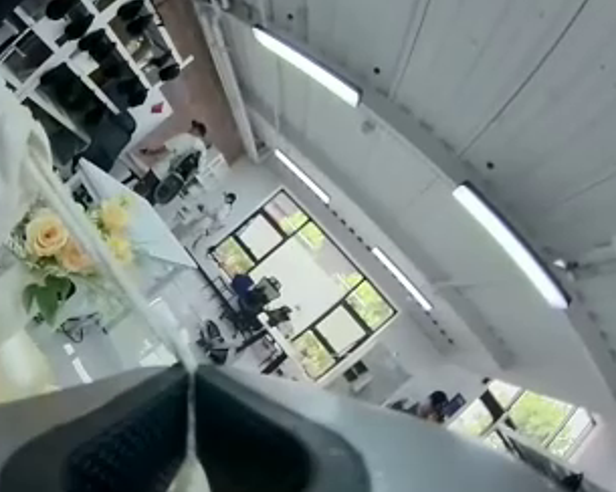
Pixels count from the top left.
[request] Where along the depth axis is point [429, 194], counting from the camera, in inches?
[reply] Maybe 131.3 inches.
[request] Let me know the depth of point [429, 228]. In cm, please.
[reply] Maybe 384.6 centimetres.
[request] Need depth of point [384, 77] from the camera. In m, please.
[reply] About 2.449 metres from the camera.
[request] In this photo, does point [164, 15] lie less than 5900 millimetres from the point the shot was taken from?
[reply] Yes.
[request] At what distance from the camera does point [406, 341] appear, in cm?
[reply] It's 557.5 centimetres away.
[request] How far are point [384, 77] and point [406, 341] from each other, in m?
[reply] Best guess: 4.511 metres.
